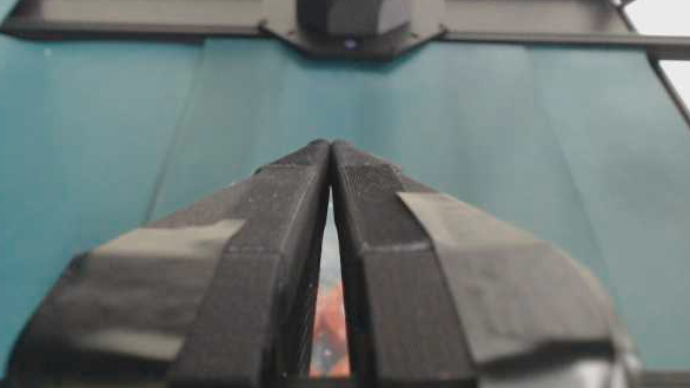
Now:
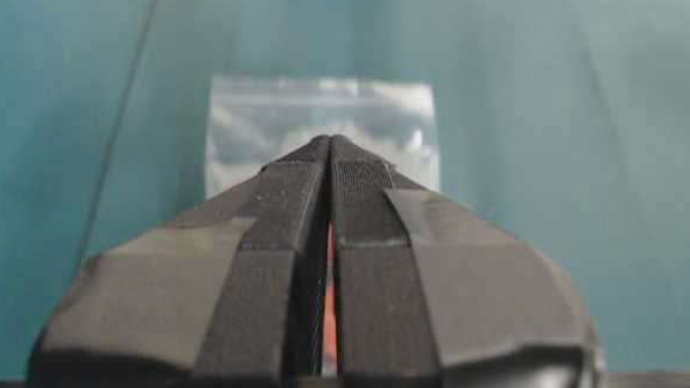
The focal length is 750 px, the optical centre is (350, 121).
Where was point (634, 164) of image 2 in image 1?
[611, 260]
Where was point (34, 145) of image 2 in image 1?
[72, 240]
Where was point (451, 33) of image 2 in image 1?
[445, 148]
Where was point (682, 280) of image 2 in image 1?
[657, 359]
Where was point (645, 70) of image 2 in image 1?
[620, 180]
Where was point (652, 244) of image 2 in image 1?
[630, 328]
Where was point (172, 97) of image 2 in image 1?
[196, 200]
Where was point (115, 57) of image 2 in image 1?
[146, 166]
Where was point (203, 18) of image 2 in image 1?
[224, 134]
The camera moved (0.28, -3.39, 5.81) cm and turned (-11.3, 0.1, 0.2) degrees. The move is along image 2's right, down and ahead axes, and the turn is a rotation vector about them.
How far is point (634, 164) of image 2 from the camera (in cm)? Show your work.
Match in image 1: (611, 260)
Lens distortion: small
With the camera's turn undone = (611, 260) rotated by (11.3, -0.1, -0.2) degrees = (605, 110)
Shift in y = 110 - 164 = -54 px
Pixels from centre = 110 - 121 = -11 px
Depth = (focal length * move down - pixels from centre * move ahead) / shift = (750 * (-3.39) - (-11) * 5.81) / (-54) = (-2542.5 - (-63.91)) / (-54) = -2478.59 / (-54) = 45.9 cm
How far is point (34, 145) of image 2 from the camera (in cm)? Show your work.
Match in image 1: (72, 240)
Lens distortion: small
With the camera's turn undone = (72, 240) rotated by (11.3, -0.1, -0.2) degrees = (74, 92)
Shift in y = 92 - 145 = -53 px
Pixels from centre = 92 - 121 = -29 px
Depth = (focal length * move down - pixels from centre * move ahead) / shift = (750 * (-3.39) - (-29) * 5.81) / (-53) = (-2542.5 - (-168.49)) / (-53) = -2374.01 / (-53) = 44.8 cm
